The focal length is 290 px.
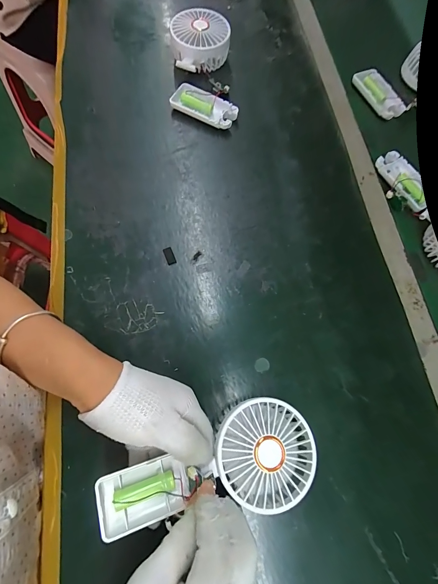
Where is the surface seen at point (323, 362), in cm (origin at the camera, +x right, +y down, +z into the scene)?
(11.6, 7.8, 31.8)

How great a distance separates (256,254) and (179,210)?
0.116 metres

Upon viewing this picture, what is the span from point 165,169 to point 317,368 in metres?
0.319

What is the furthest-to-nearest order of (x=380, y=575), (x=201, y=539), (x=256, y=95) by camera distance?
(x=256, y=95), (x=380, y=575), (x=201, y=539)

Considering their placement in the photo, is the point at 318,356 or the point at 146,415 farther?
the point at 318,356

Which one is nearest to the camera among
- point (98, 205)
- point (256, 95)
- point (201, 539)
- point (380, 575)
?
point (201, 539)

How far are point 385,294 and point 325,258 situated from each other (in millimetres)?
83

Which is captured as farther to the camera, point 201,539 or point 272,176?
point 272,176

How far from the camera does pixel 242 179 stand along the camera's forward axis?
39.4cm

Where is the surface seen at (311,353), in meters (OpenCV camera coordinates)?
(0.103, 0.069, 0.321)

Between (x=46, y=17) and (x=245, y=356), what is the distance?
895 mm

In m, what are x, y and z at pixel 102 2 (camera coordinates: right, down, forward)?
(-0.208, -0.517, 0.511)

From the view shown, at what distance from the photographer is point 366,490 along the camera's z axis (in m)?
0.278

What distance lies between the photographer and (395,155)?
413mm

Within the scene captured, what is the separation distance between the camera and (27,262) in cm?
69.4

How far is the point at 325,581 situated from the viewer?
0.255 metres

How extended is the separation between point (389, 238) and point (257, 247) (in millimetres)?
179

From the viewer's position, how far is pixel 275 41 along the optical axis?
0.480 meters

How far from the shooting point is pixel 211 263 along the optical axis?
351mm

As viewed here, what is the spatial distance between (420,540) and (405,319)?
0.700ft

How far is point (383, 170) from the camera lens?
409 millimetres

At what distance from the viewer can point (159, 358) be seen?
31.1cm
